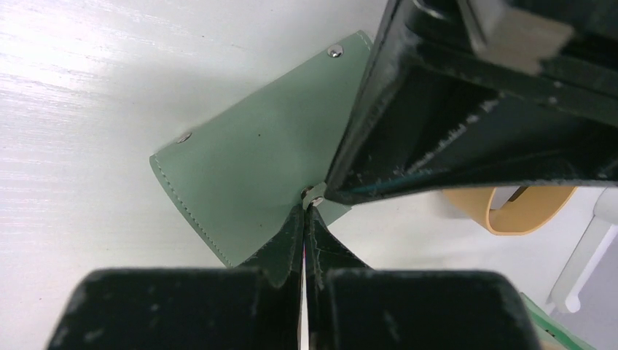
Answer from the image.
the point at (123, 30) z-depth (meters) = 0.107
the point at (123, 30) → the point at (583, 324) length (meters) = 0.680
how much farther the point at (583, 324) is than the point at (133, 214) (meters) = 0.348
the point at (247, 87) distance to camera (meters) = 0.134
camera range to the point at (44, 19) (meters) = 0.097
